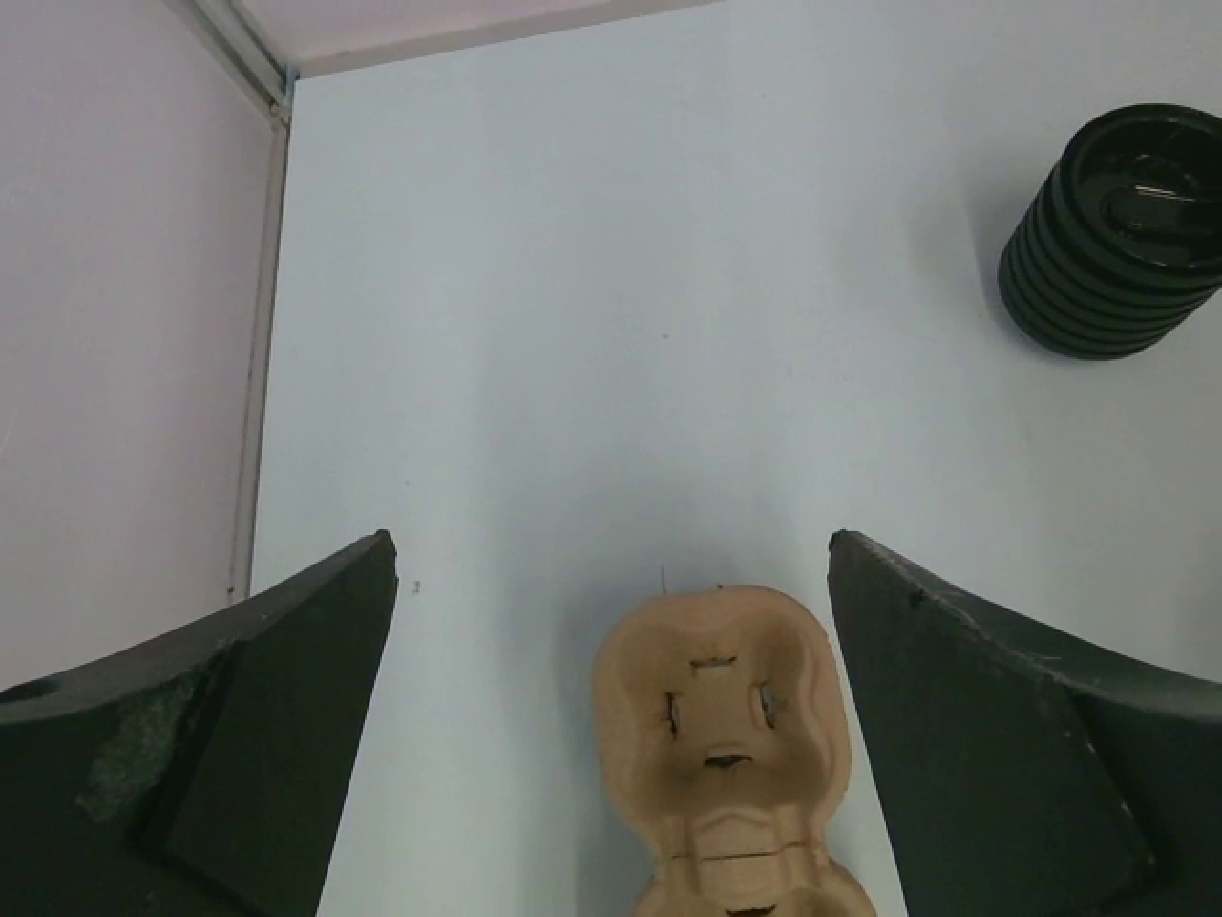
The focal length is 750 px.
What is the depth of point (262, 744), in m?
0.096
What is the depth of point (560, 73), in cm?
50.0
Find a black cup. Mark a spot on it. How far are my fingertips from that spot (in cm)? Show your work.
Where the fingertips would meet: pixel (608, 553), depth ≈ 14.9 cm
Black cup: pixel (1114, 253), depth ≈ 31.4 cm
Ahead = object depth - fingertip depth = 31.4 - 14.9 = 16.5 cm
Right of the fingertips ≈ 21.3 cm
Down from the fingertips ≈ -10.8 cm
Straight-line distance = sqrt(ahead^2 + right^2 + down^2) = sqrt(16.5^2 + 21.3^2 + (-10.8)^2) = 29.0 cm
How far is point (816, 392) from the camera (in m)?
0.409
